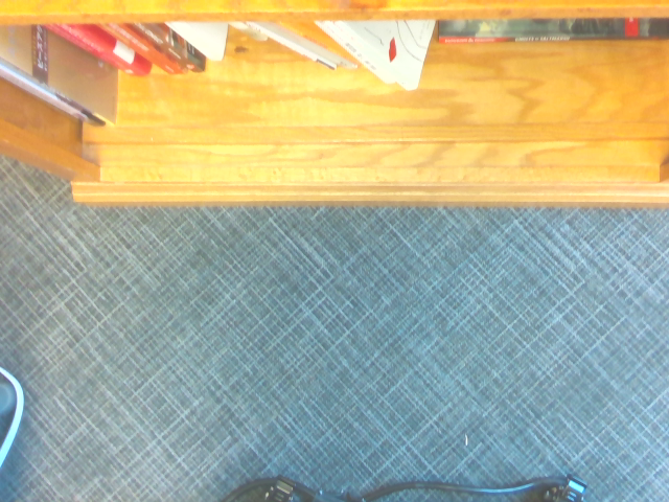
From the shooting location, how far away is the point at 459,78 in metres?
0.81

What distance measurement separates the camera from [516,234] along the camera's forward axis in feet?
2.94

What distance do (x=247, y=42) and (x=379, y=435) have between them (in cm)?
56.2

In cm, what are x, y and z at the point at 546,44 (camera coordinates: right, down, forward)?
(26.3, -25.1, 80.1)

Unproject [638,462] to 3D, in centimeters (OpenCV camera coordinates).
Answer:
(41.3, 29.8, 87.4)

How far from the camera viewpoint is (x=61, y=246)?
3.044ft

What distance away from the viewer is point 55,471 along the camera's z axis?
2.992 ft

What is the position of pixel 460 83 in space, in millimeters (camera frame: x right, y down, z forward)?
(157, -204, 804)

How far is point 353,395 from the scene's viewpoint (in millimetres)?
897

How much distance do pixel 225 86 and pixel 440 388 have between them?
50.4 centimetres

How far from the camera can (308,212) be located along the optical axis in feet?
3.00

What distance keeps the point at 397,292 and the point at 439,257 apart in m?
0.08

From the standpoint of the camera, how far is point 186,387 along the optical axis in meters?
0.91

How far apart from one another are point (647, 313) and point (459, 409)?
29.1cm

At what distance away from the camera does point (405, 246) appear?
90.5 cm

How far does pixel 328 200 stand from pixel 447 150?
17.3 centimetres

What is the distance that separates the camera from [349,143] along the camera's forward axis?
32.27 inches

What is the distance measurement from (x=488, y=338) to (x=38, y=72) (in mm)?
649
